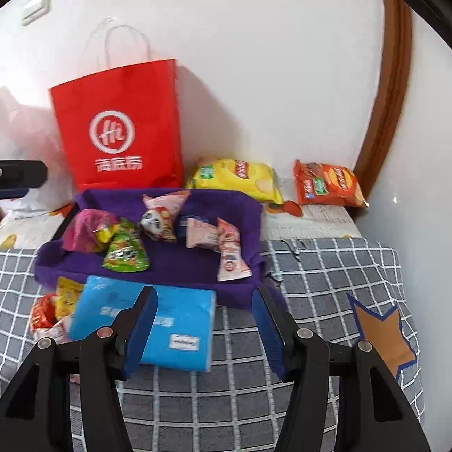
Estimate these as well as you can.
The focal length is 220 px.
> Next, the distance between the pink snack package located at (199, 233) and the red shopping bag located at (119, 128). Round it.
approx. 23 centimetres
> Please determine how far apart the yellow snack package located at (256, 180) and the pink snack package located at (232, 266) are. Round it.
approx. 23 centimetres
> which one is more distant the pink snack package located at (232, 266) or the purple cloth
the purple cloth
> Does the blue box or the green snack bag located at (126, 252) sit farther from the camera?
the green snack bag
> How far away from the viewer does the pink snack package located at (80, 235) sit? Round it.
approx. 28 centimetres
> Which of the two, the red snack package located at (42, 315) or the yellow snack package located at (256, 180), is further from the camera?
the yellow snack package
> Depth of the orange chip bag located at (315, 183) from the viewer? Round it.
approx. 42 centimetres
